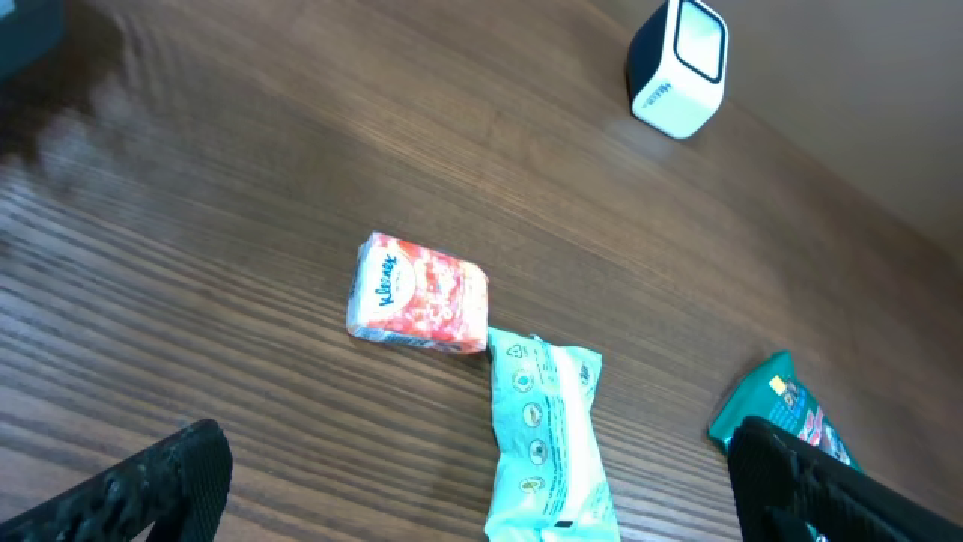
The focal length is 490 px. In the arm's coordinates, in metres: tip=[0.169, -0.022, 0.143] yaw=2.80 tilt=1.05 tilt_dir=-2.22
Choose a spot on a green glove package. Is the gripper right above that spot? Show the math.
Green glove package: at (771, 396)
Spot straight below the gripper: (309, 501)
Gap right in the image ≈ 0.340 m
Gap up in the image ≈ 0.090 m
Image right, in the arm's axes = (cos(yaw), sin(yaw)) = (cos(2.80), sin(2.80)) = (-0.942, 0.335)
Image up, in the arm's axes = (-sin(yaw), cos(yaw)) = (-0.335, -0.942)
Move = gap right × image right + gap up × image up = 0.340 × (-0.942, 0.335) + 0.090 × (-0.335, -0.942) = (-0.350, 0.029) m
Target = tip + move = (0.169, -0.022) + (-0.350, 0.029) = (-0.181, 0.007) m
Distance to move = √((-0.350)² + 0.029²) = 0.351 m
Lined up (within 0.02 m)? 0.351 ≥ 0.02, so no
